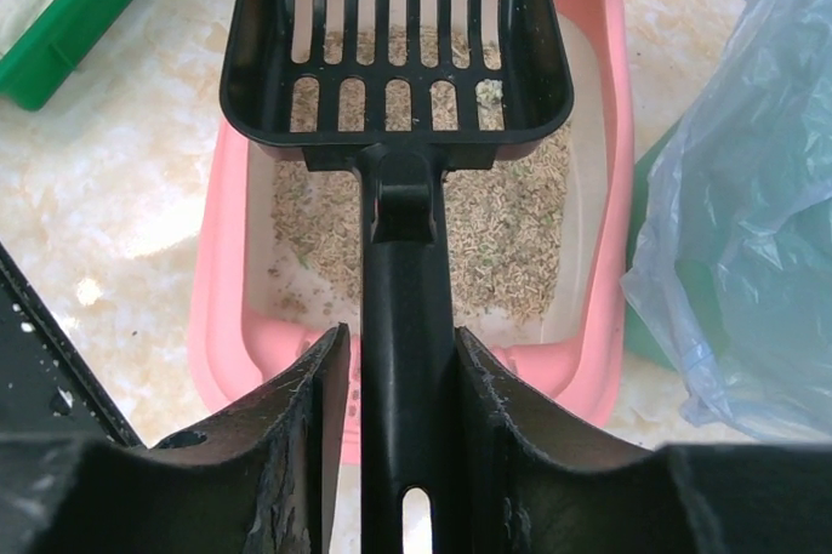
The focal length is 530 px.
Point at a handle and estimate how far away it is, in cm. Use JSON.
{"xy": [414, 447], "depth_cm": 11.6}
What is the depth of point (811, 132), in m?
0.20
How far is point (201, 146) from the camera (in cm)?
44.4
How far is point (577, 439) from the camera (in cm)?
7.7
